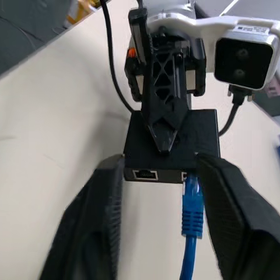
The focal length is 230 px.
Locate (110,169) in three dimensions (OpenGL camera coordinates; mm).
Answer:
(-10, -10, -79)

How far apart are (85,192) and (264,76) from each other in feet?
0.548

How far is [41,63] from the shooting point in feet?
0.882

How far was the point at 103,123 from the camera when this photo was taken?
280 mm

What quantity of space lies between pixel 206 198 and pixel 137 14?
0.124 m

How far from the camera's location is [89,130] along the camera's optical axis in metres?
0.259

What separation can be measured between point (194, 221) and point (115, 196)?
0.075 meters

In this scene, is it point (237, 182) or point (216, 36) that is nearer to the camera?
point (237, 182)

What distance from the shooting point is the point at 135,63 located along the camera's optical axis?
0.172 m

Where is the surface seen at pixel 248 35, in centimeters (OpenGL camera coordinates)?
(7.8, 7.5, -16.5)

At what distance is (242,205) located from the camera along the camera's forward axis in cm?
6.3

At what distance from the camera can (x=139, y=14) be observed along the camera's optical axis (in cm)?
14.8

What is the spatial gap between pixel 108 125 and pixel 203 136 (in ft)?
0.532

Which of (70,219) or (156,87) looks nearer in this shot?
(70,219)

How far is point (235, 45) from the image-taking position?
0.170 metres

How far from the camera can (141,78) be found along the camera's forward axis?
0.177 meters

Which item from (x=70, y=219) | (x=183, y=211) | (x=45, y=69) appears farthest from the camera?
(x=45, y=69)
